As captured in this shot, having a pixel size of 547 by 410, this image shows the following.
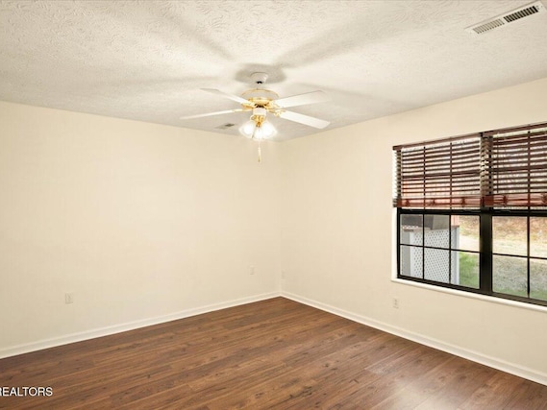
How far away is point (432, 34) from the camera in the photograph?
7.12 ft

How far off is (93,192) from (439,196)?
12.8 ft

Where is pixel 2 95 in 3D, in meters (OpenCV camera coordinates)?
(-2.58, -1.04, 3.27)

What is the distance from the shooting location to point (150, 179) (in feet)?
14.4

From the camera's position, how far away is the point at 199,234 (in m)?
4.83

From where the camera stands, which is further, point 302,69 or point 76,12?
point 302,69

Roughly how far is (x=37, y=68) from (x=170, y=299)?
301 centimetres

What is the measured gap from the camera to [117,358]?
11.2 ft

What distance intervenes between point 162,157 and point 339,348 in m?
3.14

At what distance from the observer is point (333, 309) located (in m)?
4.82

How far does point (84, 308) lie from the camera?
390 centimetres

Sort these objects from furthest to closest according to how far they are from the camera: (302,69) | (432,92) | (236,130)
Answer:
(236,130)
(432,92)
(302,69)

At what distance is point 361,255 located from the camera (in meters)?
4.46

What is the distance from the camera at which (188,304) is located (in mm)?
4713

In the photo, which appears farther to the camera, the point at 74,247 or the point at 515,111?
the point at 74,247

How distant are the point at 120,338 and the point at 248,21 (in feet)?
11.8

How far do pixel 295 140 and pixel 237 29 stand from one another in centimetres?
339

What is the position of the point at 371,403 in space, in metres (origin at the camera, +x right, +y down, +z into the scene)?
(0.76, 1.53, 2.65)

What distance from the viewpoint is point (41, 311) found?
12.0 ft

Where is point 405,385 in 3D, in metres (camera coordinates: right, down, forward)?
(1.11, 1.53, 2.91)

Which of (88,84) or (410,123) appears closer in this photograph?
(88,84)

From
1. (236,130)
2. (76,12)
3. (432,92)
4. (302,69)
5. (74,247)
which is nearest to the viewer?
(76,12)

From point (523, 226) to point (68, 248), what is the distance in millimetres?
4619
